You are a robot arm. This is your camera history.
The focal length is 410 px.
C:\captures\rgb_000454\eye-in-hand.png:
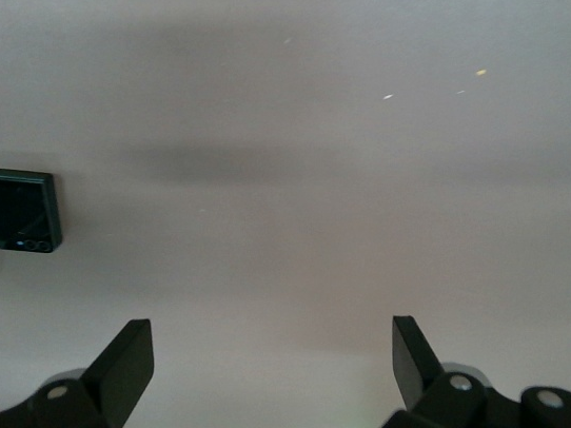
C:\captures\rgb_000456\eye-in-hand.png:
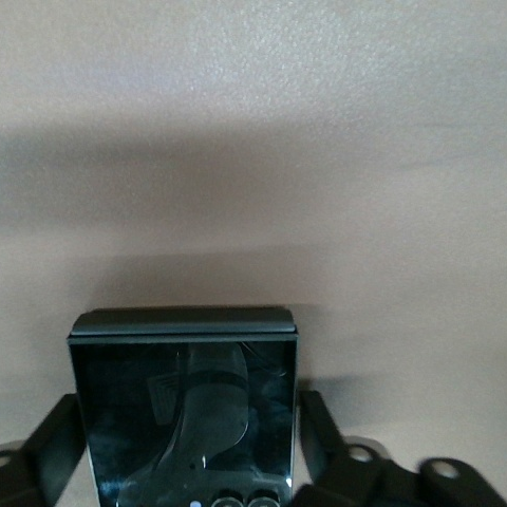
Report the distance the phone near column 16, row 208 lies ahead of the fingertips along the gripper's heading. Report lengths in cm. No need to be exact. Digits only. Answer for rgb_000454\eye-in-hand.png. 23
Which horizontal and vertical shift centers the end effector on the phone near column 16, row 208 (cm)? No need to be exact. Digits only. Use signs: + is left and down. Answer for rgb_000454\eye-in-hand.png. (+26, +0)
